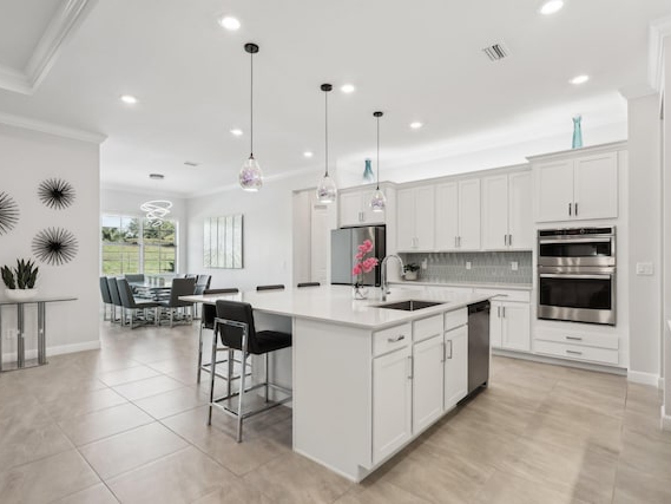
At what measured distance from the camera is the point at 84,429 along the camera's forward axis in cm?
258

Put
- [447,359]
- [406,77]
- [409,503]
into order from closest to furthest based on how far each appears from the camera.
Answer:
[409,503], [447,359], [406,77]

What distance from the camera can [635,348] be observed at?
3653 mm

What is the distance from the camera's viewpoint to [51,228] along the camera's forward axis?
449cm

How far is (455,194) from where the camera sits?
515 cm

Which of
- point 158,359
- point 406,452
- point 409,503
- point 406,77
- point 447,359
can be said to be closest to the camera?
point 409,503

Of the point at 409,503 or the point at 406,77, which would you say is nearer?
the point at 409,503

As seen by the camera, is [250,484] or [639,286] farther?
[639,286]

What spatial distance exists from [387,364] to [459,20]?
7.65ft

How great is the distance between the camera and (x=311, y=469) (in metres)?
2.13

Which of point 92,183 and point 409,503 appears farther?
point 92,183

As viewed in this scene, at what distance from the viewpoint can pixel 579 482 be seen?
2.07 metres

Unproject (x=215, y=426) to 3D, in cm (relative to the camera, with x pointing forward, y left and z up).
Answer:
(264, 86, -124)

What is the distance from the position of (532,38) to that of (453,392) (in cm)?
269

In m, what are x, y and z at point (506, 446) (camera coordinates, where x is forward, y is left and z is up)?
(2.43, -1.09, -1.25)

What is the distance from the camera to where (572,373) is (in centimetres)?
399

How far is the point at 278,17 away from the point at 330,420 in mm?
2591

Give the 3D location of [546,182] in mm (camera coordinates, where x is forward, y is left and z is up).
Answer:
(4294, -2375, 785)

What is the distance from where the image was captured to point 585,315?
159 inches

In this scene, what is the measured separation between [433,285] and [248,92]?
3360 millimetres

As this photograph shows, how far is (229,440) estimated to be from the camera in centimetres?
243

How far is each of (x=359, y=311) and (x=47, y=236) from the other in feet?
13.9

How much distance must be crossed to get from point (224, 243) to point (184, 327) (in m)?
2.42
